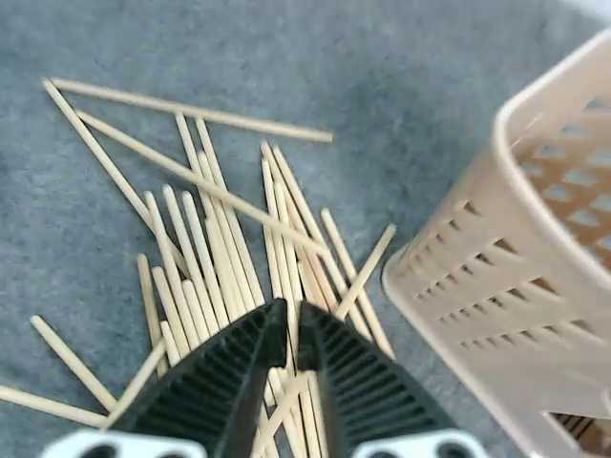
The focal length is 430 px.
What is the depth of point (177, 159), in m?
0.276
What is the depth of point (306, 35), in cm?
32.4
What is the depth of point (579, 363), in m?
0.137
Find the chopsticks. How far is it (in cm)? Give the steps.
Location: (192, 112)
Opposite edges: (48, 82), (331, 139)
Apparent span = sqrt((331 - 48)**2 + (139 - 82)**2) = 289 px
Actual span ~ 19.3 cm
Distance from the camera = focal length * actual span / apparent span = 430 * 19.3 / 289 = 28.7 cm
